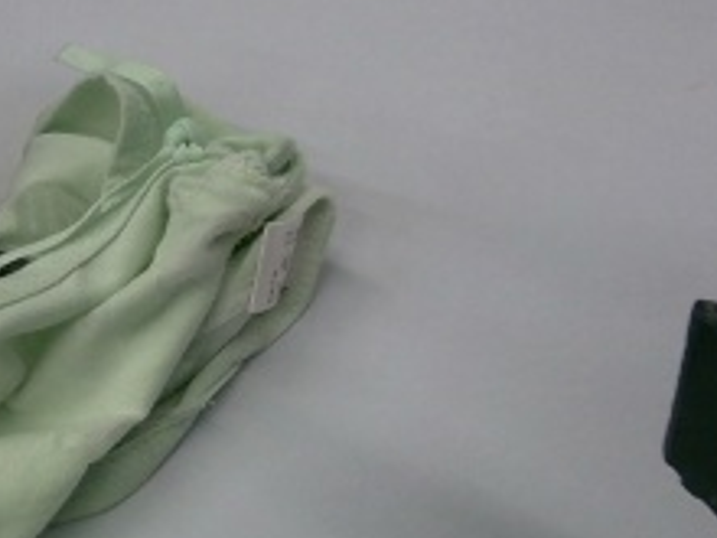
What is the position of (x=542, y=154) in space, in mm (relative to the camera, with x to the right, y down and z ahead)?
(48, -31, 199)

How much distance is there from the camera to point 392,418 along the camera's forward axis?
15.3cm

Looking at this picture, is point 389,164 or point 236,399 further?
point 389,164

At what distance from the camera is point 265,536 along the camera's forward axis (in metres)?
0.139

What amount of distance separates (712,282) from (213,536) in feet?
0.392

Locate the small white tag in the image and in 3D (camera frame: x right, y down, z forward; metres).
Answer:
(272, 262), at (-0.019, -0.001, 0.154)

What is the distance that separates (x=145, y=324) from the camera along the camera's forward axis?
0.143m

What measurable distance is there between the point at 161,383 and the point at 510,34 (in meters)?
0.164

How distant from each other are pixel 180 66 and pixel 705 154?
0.172 m

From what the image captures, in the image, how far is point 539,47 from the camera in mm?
232

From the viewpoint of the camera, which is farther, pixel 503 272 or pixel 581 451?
pixel 503 272

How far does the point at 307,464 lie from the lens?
0.148 metres

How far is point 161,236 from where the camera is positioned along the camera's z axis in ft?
0.497

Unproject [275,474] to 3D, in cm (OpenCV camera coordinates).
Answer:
(-1.8, 4.3, 14.7)

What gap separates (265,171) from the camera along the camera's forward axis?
6.22 inches

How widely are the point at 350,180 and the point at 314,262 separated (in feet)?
0.130

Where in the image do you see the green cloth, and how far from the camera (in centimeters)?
(122, 357), 14.2 centimeters

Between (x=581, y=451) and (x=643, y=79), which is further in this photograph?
(x=643, y=79)

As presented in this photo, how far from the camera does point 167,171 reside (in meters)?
0.159
